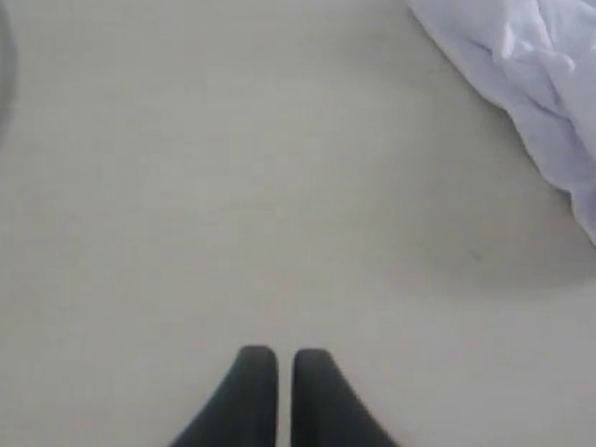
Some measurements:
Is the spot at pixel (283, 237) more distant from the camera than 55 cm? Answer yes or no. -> no
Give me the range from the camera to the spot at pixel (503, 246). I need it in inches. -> 17.1 in
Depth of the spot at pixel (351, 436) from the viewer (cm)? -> 8.1 cm
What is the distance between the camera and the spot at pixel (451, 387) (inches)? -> 14.2 in
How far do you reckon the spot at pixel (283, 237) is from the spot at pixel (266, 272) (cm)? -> 2.9 cm
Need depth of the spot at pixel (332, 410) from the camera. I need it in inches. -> 3.5 in
